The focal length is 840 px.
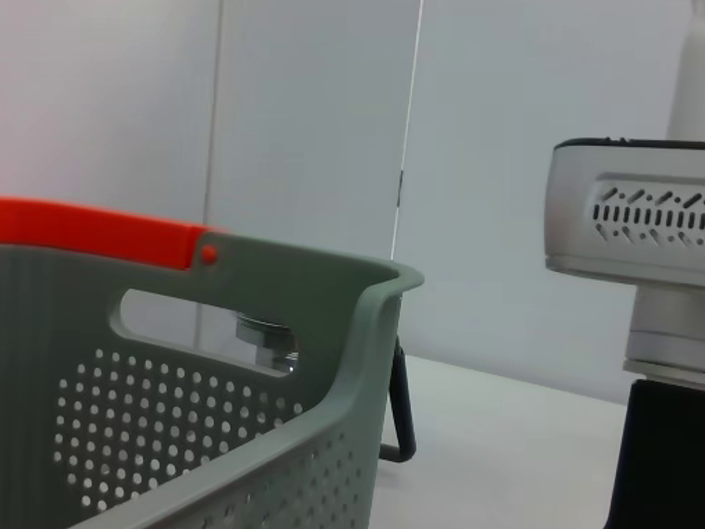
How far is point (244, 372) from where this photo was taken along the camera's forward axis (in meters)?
0.413

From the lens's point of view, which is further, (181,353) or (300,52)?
(300,52)

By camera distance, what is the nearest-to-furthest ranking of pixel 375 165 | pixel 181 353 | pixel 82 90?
pixel 181 353 < pixel 82 90 < pixel 375 165

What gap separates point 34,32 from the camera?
48.3 centimetres

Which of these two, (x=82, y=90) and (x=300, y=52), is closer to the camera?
(x=82, y=90)

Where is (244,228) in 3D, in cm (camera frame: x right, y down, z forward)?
(-8.9, -3.0, 69.5)

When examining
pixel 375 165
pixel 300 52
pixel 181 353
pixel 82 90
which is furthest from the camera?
pixel 375 165

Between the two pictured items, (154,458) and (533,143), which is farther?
(533,143)

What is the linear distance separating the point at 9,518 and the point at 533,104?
2.201 feet

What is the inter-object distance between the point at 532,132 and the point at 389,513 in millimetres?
500

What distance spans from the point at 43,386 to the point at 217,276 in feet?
0.401

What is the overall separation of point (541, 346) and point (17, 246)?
63.3 cm

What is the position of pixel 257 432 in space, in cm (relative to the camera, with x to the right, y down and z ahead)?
(-4.6, 8.2, 41.0)

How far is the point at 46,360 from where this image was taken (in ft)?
1.484

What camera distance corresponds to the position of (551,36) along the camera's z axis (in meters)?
0.900

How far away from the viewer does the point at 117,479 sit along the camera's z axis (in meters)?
0.446

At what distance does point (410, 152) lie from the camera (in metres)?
0.980

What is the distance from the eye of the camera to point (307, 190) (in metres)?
0.778

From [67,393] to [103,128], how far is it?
0.588 ft

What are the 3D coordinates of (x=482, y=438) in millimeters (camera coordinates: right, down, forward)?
(111, 149, 729)

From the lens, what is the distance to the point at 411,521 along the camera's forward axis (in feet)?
1.834

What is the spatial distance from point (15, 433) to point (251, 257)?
17.1 cm

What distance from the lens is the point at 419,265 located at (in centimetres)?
99.1
